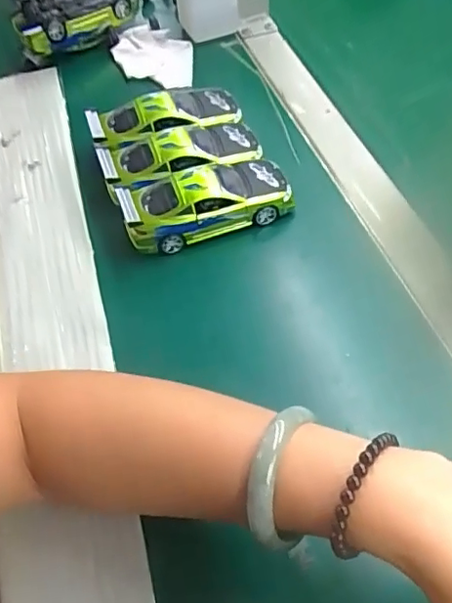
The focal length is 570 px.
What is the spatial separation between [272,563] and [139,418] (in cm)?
11.6

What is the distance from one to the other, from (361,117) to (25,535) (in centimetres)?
47.2

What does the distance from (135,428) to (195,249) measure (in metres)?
0.21

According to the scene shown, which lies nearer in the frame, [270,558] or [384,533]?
[384,533]

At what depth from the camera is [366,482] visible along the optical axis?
0.702ft

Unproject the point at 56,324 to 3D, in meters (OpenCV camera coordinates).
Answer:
(-0.124, 0.018, 0.421)

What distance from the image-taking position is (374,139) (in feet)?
1.85

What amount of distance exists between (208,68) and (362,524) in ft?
1.65

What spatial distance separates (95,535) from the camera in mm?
304

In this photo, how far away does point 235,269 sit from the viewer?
430 mm

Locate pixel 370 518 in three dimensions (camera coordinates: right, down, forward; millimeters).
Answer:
(54, 82, 207)

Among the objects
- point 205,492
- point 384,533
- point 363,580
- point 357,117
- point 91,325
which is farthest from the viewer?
point 357,117

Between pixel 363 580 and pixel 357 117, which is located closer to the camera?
pixel 363 580

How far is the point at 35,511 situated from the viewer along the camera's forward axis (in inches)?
12.12

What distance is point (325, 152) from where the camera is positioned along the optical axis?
51.1 cm

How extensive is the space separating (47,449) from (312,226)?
25.9cm

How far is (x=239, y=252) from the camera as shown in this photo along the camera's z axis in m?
0.44

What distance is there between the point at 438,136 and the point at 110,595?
1.585 feet

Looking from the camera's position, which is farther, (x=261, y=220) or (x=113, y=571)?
(x=261, y=220)

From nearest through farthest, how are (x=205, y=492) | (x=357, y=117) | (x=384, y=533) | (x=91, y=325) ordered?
(x=384, y=533), (x=205, y=492), (x=91, y=325), (x=357, y=117)

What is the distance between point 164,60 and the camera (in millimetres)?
581

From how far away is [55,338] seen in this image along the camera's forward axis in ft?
1.37

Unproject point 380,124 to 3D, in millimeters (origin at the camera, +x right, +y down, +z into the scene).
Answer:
(151, -171, 564)
